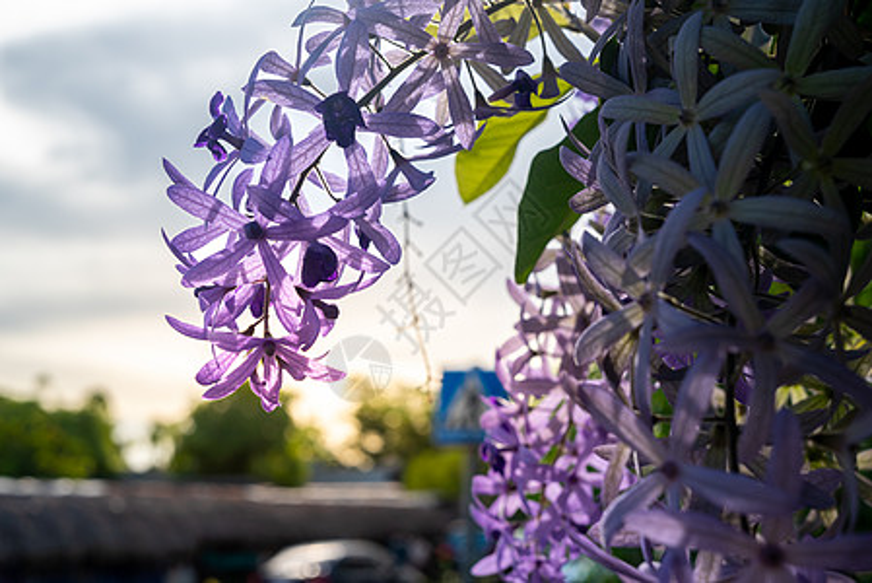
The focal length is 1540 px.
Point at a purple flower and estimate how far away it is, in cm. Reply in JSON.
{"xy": [253, 364], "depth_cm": 34.7}
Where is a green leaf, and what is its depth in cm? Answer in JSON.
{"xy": [548, 199], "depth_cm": 41.3}
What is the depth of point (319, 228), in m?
0.327
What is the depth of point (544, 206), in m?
0.415
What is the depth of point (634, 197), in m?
0.320
